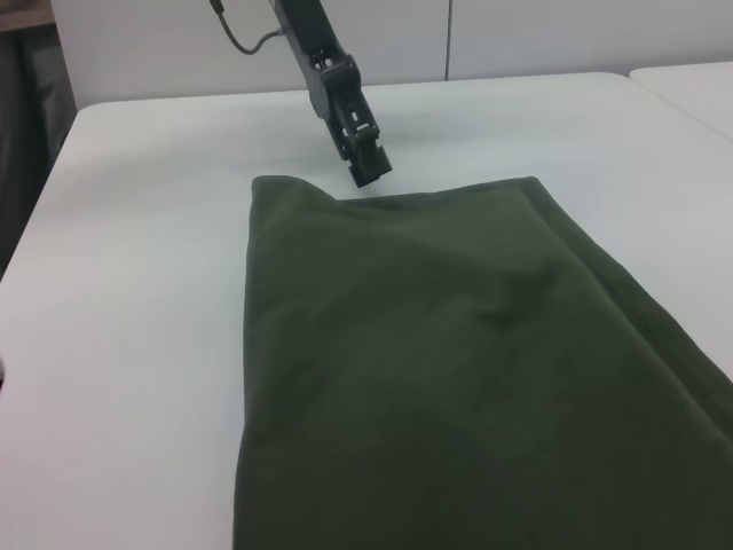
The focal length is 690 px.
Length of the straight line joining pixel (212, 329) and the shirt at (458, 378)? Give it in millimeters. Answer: The real-world distance between pixel (212, 329) and the shirt at (458, 378) is approximately 148 mm.
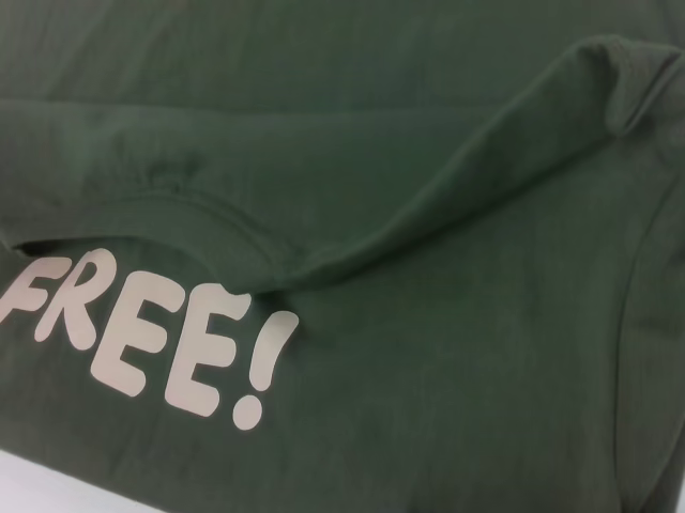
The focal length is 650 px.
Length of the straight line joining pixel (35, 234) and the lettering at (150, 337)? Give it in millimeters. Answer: The real-world distance between pixel (35, 234) and the lettering at (150, 337) is approximately 112 mm.
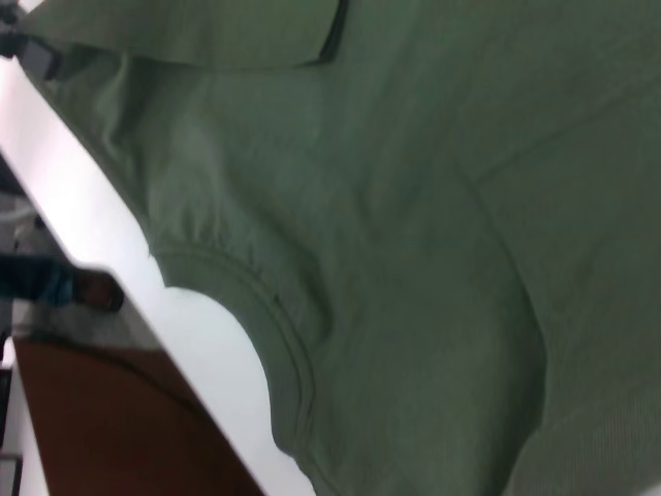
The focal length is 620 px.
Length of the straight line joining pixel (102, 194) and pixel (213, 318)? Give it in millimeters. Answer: The real-world distance between pixel (102, 194) and pixel (213, 318) is approximately 156 mm.
